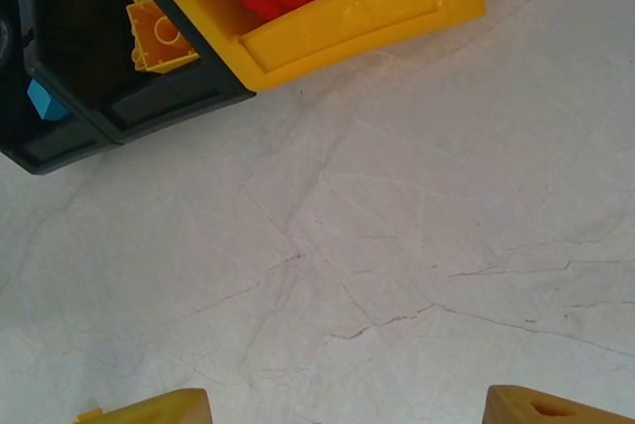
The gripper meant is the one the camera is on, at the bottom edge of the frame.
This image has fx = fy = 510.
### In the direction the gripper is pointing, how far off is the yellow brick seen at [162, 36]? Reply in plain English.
In the pointing direction, the distance still to close between the jaws and the yellow brick seen at [162, 36] is 0.199 m.

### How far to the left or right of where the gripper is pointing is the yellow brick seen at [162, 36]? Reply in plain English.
Relative to the jaws, the side-to-side position of the yellow brick seen at [162, 36] is 0.089 m left.

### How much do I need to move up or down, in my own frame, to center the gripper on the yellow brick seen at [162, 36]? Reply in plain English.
In the wrist camera image, the vertical offset of the yellow brick seen at [162, 36] from the gripper's pointing line is 0.044 m up.

